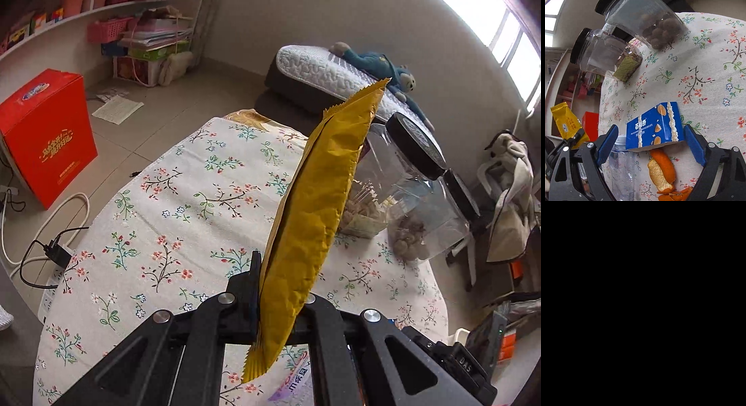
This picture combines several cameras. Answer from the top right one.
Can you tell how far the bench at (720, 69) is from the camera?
8.7 cm or so.
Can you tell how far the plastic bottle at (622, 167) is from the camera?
18.5 cm or so.
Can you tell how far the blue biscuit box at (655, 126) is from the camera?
11.8 cm or so.
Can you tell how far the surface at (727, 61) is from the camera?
8.0 cm or so.
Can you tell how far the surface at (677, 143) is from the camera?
11.5 cm or so.
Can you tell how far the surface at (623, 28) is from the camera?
13.2 cm or so.
